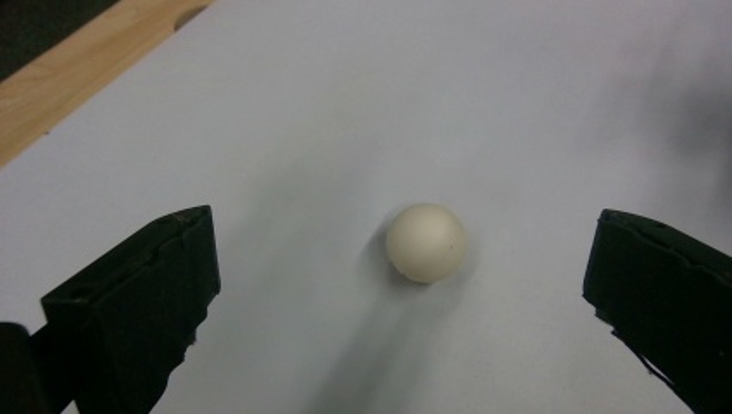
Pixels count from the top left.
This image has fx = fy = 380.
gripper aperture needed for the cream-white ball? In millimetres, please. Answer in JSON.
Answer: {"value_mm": 39}
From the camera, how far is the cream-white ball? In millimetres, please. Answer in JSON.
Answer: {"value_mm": 174}
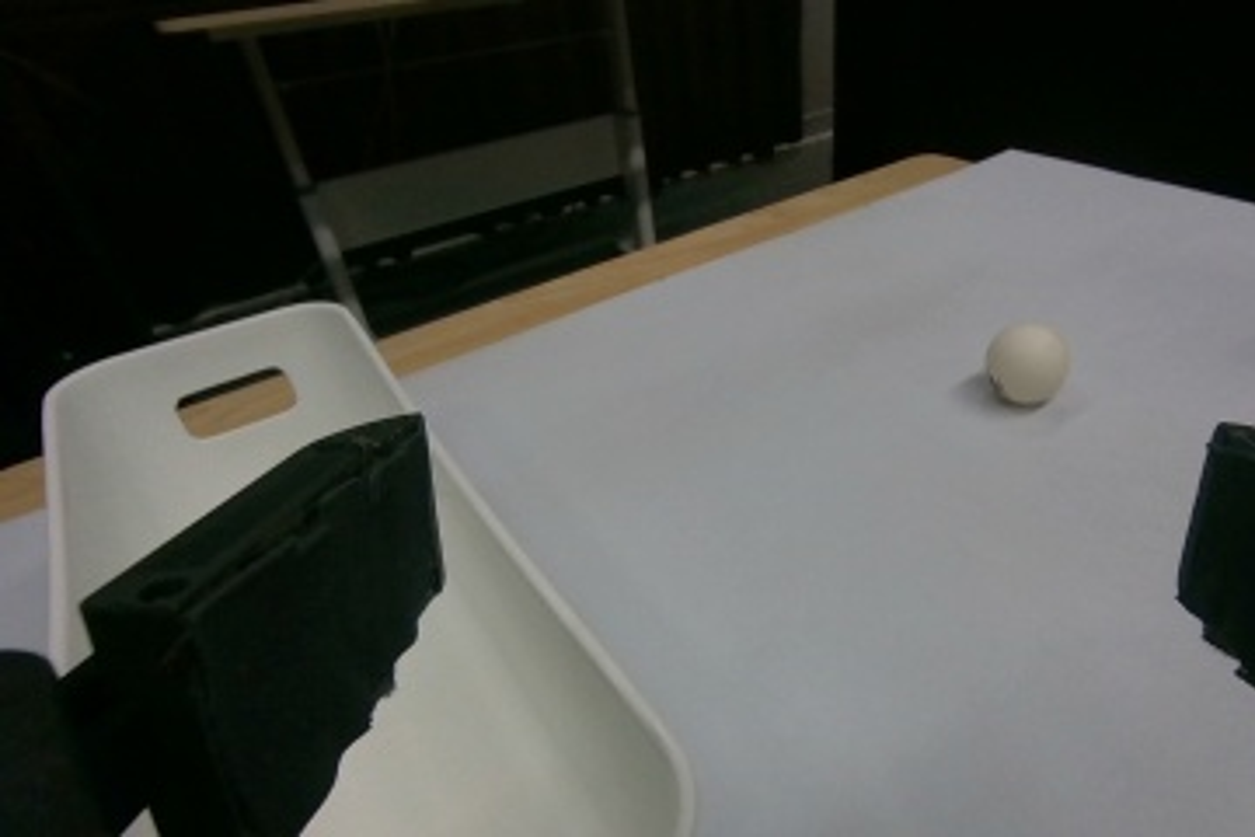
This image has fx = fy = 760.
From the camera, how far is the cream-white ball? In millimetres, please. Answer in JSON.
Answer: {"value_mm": 360}
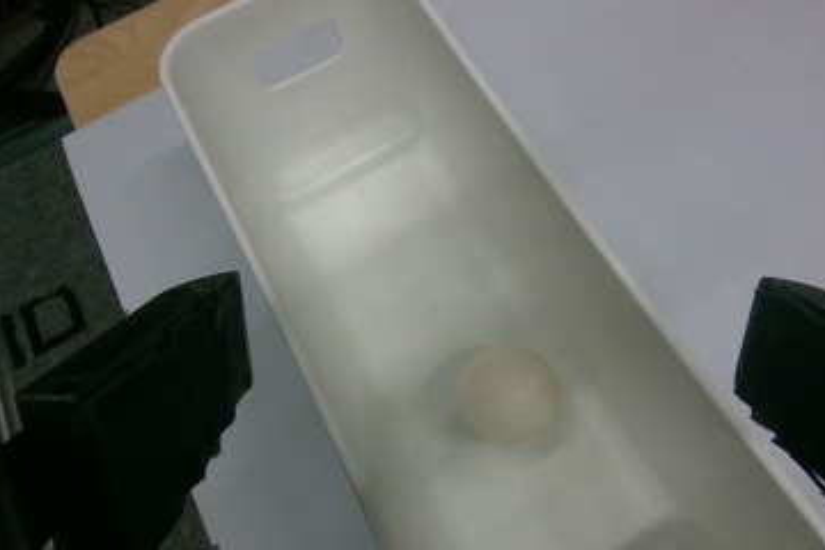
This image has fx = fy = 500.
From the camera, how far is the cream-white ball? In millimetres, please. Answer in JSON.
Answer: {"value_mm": 221}
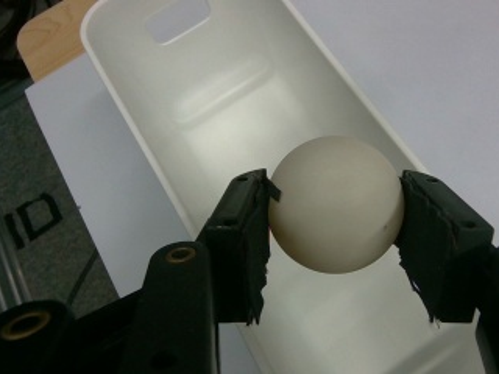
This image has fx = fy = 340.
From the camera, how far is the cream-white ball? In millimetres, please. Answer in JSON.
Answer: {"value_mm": 91}
